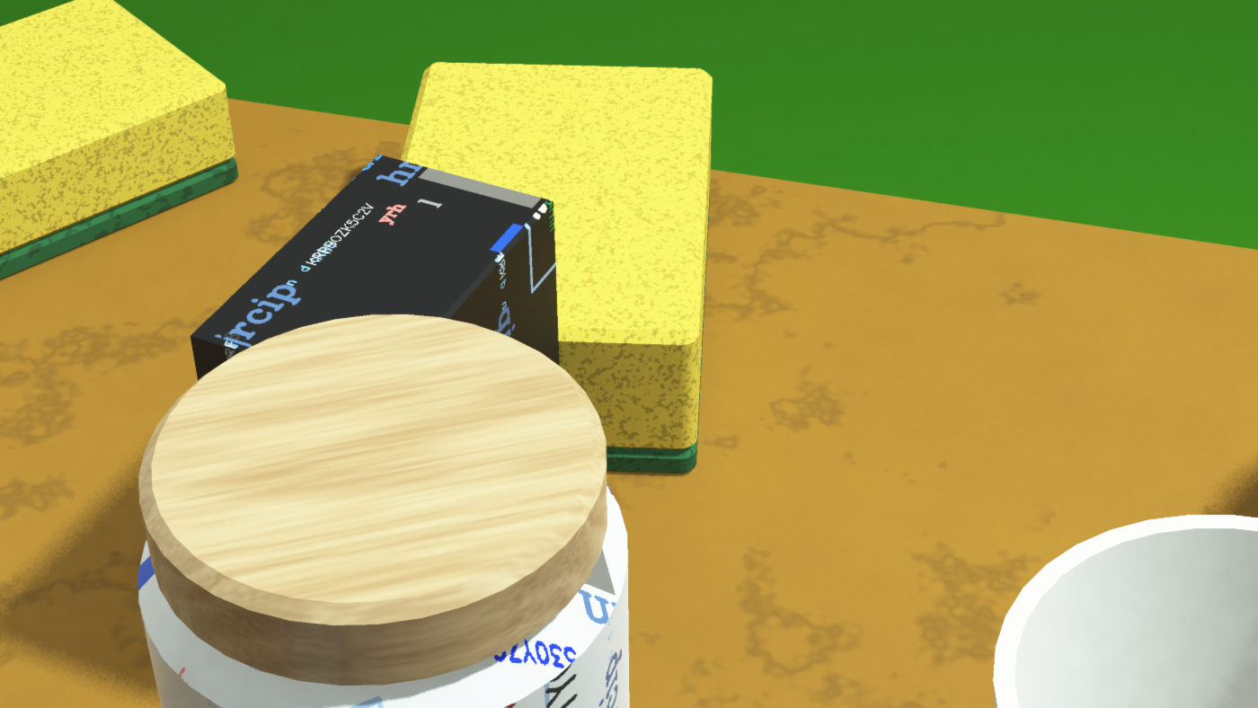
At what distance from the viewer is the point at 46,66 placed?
52.5cm

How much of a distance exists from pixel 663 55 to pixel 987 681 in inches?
69.32

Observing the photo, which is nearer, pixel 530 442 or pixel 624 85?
pixel 530 442

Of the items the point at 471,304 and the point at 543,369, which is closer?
the point at 543,369

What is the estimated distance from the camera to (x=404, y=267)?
1.207ft

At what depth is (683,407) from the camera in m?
0.434

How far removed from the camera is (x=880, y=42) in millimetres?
2138

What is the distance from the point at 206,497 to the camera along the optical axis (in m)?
0.278

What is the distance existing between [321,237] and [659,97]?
0.141 metres

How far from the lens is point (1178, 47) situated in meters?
2.126

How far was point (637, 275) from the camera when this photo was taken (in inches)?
17.30

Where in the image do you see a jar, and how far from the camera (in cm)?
(384, 527), 27.3 cm

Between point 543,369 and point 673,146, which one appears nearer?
point 543,369

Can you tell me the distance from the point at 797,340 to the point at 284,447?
0.709ft

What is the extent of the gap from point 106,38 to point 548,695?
311 mm

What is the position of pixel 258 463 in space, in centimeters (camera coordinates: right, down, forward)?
(-5.0, 1.5, 28.3)

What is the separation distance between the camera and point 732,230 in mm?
518

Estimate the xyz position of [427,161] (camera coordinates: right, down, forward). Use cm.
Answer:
(-4.6, -4.4, 47.4)
